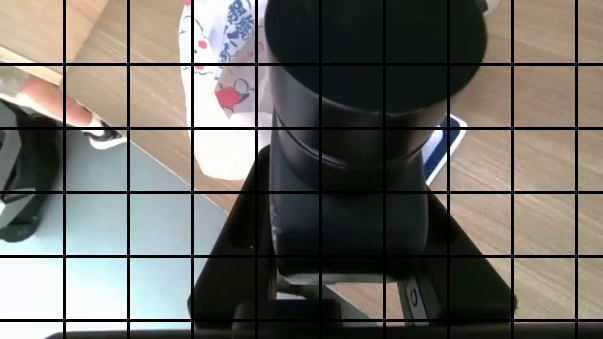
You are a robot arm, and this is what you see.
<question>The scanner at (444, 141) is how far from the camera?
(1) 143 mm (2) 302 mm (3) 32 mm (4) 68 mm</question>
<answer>2</answer>
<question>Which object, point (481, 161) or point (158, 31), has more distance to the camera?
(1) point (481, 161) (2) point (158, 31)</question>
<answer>2</answer>
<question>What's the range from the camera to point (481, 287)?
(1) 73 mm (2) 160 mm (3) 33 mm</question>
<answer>1</answer>
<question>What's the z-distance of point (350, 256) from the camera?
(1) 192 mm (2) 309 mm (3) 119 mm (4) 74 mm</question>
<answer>4</answer>
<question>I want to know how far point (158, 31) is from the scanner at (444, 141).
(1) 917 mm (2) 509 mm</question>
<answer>2</answer>
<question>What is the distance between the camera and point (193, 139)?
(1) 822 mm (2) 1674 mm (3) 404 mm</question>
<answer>3</answer>
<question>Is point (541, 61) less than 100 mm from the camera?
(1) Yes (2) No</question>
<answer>2</answer>
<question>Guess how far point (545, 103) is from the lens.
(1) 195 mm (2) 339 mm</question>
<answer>2</answer>
